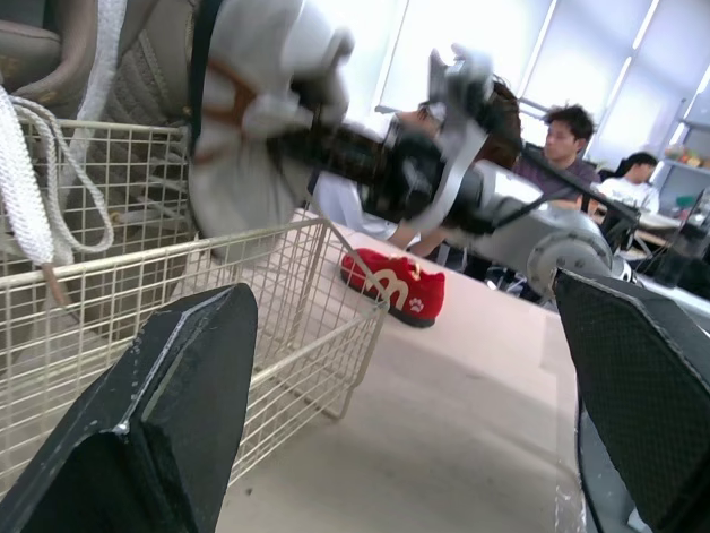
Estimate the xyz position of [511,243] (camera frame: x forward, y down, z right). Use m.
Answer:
(0.344, -0.018, 0.121)

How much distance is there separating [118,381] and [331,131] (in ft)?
0.746

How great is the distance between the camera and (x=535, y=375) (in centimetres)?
48.3

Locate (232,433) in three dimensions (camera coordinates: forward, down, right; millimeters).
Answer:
(79, 29, -22)

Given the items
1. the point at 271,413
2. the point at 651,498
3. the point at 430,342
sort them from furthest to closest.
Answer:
1. the point at 430,342
2. the point at 271,413
3. the point at 651,498

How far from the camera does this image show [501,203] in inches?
12.61

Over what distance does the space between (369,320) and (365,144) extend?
0.124 metres

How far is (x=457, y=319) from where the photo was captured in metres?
0.568

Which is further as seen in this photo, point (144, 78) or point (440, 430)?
point (440, 430)

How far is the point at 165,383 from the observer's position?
0.199ft

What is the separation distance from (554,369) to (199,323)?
1.679ft

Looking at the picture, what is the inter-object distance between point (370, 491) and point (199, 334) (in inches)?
9.84

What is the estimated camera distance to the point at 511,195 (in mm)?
321

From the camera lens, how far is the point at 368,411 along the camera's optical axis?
0.354 m

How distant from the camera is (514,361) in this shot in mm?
500

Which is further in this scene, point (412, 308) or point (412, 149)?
point (412, 308)

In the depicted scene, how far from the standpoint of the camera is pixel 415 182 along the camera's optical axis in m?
0.267

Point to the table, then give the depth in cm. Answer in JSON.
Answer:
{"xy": [448, 401], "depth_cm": 39.4}
